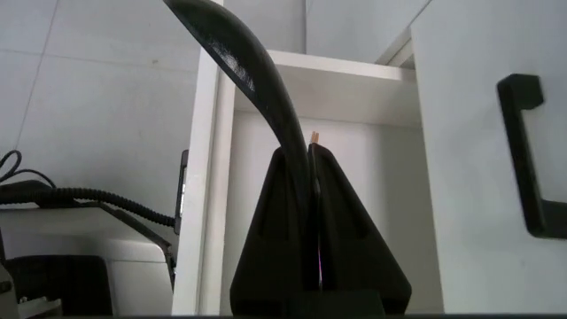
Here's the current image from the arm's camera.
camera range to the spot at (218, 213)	26 centimeters
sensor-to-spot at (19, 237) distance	47 centimeters
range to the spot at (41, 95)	80 centimeters
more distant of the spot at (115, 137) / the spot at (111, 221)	The spot at (115, 137)
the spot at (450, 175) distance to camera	24 centimeters
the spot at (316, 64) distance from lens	33 centimeters
